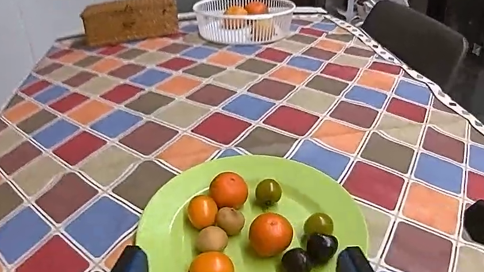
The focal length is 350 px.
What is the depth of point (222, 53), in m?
0.76
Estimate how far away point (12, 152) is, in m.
0.48
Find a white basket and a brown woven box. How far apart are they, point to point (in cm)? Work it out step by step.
White basket: at (215, 26), depth ≈ 78.9 cm
Brown woven box: at (152, 15), depth ≈ 84.4 cm
Gap across the image ≈ 18.2 cm
Depth gap = 84.4 − 78.9 = 5.5 cm
Distance = √(gap across the image² + depth gap²) = √(18.2² + 5.5²) = 19.0 cm
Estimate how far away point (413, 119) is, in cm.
53.1
